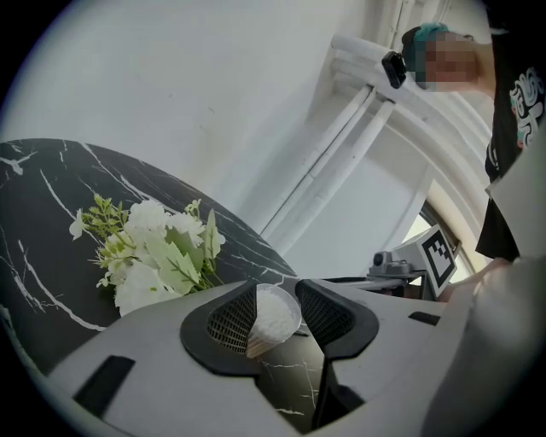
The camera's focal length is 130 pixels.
| viewer distance to point (x=179, y=126) | 13.0 inches |
| point (x=392, y=247) depth value | 27.6 inches |
| point (x=180, y=152) vs point (x=386, y=268) closest | point (x=386, y=268) |
| camera depth of point (x=353, y=190) | 30.9 inches |
| camera range to point (x=346, y=218) | 31.2 inches |
